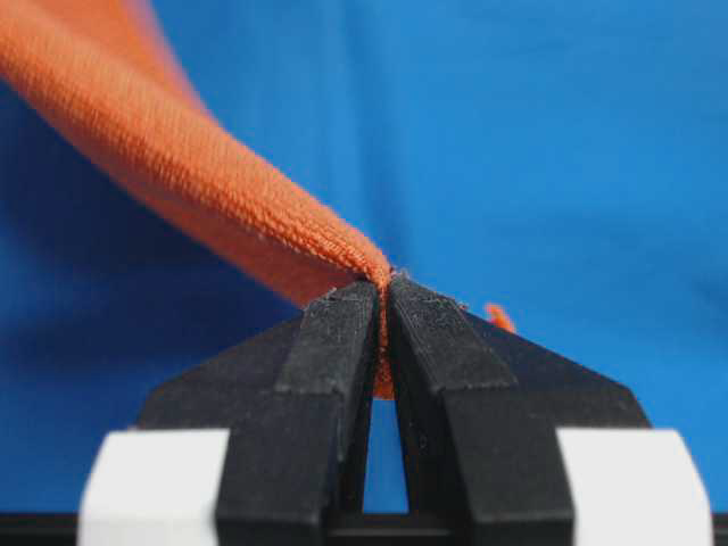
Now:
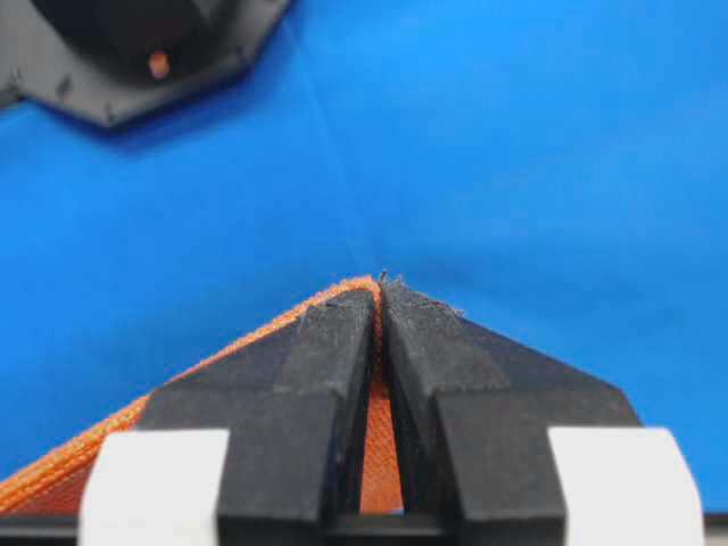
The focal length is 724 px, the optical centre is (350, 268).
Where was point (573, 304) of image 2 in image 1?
[519, 34]
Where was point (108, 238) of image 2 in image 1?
out of view
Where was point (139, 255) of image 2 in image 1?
out of view
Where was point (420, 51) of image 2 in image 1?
out of view
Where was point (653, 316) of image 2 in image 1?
[576, 61]
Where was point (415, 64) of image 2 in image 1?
out of view
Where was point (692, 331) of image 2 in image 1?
[601, 80]
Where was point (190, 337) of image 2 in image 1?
out of view
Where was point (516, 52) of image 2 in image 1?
out of view
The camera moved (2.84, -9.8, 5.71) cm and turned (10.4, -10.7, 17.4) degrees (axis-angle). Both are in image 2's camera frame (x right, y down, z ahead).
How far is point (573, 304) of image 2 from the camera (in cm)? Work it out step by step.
Match in image 1: (519, 34)
Lens distortion: small
Corrected for the turn = (519, 34) rotated by (-10.4, 10.7, -17.4) degrees = (595, 103)
Shift in y = 103 − 304 = -201 px
Pixels from centre = 103 − 268 = -165 px
Depth = (focal length × move down − pixels from centre × move ahead) / shift = (724 × (-9.8) − (-165) × 5.71) / (-201) = (-7095.2 − (-942.15)) / (-201) = -6153.05 / (-201) = 30.6 cm
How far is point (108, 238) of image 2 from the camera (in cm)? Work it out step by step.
Match in image 1: out of view, so can't triangulate
Depth by eye ≈ 37.9 cm
